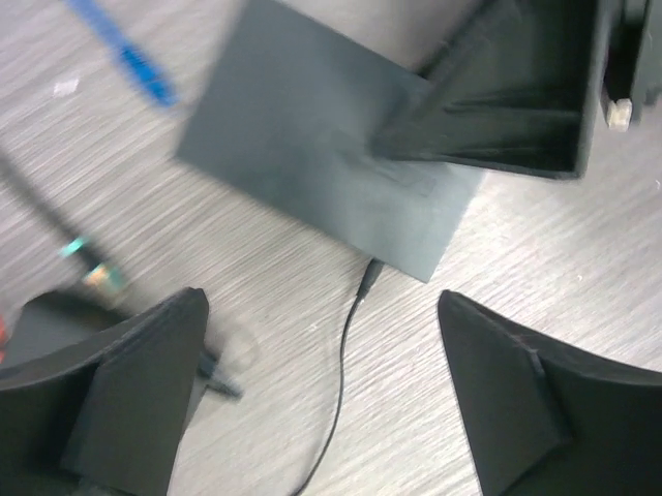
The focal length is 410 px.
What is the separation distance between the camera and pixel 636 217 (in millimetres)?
259

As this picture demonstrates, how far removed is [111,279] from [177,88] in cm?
12.2

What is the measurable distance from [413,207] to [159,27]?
0.178 meters

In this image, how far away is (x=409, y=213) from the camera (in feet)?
0.746

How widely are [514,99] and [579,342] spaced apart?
195mm

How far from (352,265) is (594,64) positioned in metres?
0.163

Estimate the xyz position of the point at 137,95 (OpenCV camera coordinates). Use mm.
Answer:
(-114, -90, 235)

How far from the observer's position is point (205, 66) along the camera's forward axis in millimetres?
235

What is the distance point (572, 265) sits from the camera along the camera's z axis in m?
0.262

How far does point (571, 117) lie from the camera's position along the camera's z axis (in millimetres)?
138

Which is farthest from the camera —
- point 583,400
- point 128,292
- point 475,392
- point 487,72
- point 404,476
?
point 404,476

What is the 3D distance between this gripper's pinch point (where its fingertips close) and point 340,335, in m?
0.117

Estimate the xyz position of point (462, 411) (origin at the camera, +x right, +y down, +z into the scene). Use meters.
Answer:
(0.040, 0.050, 0.125)

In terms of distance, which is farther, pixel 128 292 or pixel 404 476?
pixel 404 476

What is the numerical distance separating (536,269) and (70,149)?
29.6 centimetres

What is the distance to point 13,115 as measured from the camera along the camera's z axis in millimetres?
233

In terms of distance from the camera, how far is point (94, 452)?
0.077 meters

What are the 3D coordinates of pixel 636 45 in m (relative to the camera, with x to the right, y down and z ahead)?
(0.105, -0.071, 0.139)

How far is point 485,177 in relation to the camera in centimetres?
25.1

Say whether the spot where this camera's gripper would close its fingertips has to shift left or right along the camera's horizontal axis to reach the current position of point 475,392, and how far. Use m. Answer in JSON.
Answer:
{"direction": "right", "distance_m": 0.044}

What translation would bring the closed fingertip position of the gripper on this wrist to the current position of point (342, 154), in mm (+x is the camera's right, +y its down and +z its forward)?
(9, -70, 72)

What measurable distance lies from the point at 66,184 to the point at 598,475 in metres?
0.278

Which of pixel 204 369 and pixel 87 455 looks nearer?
pixel 87 455

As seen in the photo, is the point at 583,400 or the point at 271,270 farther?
the point at 271,270

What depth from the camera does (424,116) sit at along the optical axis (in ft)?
0.542

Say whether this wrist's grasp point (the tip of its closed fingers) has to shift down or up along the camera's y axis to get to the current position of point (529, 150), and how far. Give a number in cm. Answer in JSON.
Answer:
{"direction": "up", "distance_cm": 5.7}

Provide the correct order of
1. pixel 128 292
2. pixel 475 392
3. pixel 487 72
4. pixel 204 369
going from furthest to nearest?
pixel 128 292 > pixel 204 369 > pixel 487 72 > pixel 475 392
